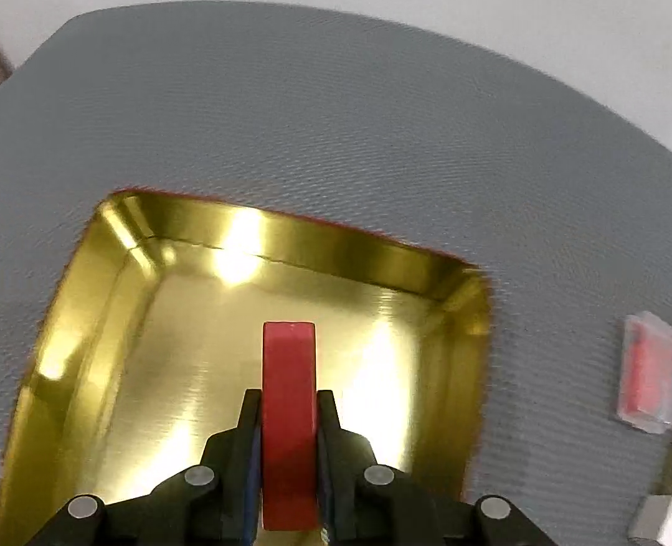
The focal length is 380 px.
How far from the red block located at (288, 410) is the open gold-lined toffee tin located at (169, 354)?
A) 13.9 centimetres B) 28.6 centimetres
A
Please determine whether the red block located at (288, 410) is closer to the camera than the point at (529, 483).
A) No B) Yes
B
What depth does the camera see the point at (222, 100) at?
A) 5.6 centimetres B) 29.7 centimetres C) 17.0 centimetres D) 9.7 centimetres
B
